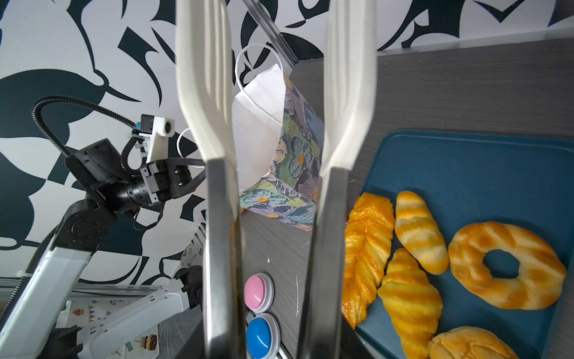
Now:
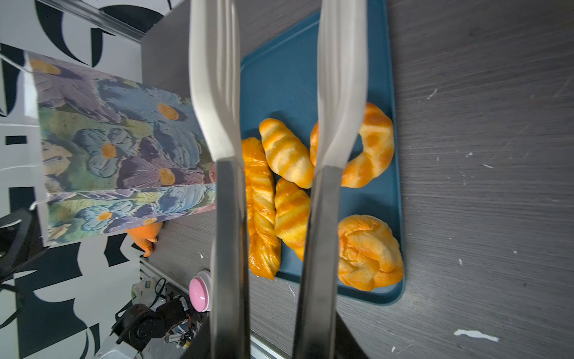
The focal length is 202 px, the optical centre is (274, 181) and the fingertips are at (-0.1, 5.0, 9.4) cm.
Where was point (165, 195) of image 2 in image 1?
[305, 206]
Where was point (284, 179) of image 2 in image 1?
[407, 252]
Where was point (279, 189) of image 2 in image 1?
[399, 257]
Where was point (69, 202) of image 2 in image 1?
[265, 182]
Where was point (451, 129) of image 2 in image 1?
out of view
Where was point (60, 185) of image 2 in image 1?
[275, 171]
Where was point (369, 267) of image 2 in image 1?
out of view
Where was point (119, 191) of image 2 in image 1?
[292, 190]
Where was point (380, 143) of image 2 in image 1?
[547, 284]
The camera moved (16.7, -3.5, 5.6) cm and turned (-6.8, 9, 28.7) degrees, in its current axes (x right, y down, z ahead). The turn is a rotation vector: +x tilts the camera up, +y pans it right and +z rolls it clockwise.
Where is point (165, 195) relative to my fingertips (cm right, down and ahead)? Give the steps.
In image 1: (305, 206)
Lens distortion: small
Corrected for the turn = (305, 206) rotated by (6.8, -9, -28.7) degrees = (276, 173)
Shift in x = 276 - 165 = 111 px
Pixels from centre = 276 - 274 = 2 px
Depth = (focal length · move right - pixels from centre · move ahead) / shift = (202 · 16.7 - 2 · 5.6) / 111 = (3373.4 - 11.2) / 111 = 3362.2 / 111 = 30.3 cm
Right of the camera ≈ -16.3 cm
Down from the camera ≈ 1.9 cm
Offset = (right, down, depth) - fingertips = (-16.3, 1.9, 30.3) - (-0.1, 5.0, 9.4) = (-16.2, -3.1, 20.9) cm
Is that point where the fingertips would close? no
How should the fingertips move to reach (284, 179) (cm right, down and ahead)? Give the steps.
In image 1: (407, 252)
Lens distortion: small
Corrected for the turn = (407, 252) rotated by (6.8, -9, -28.7) degrees = (375, 165)
Shift in x = 375 - 284 = 91 px
Pixels from centre = 375 - 274 = 101 px
Depth = (focal length · move right - pixels from centre · move ahead) / shift = (202 · 16.7 - 101 · 5.6) / 91 = (3373.4 - 565.6) / 91 = 2807.8 / 91 = 30.9 cm
Right of the camera = (x - centre x) · depth / focal length = (284 - 274) · 30.9 / 202 = 1.5 cm
Down from the camera = (y - centre y) · depth / focal length = (179 - 181) · 30.9 / 202 = -0.3 cm
Offset = (right, down, depth) - fingertips = (1.5, -0.3, 30.9) - (-0.1, 5.0, 9.4) = (1.6, -5.3, 21.5) cm
Is that point where the fingertips would close? no
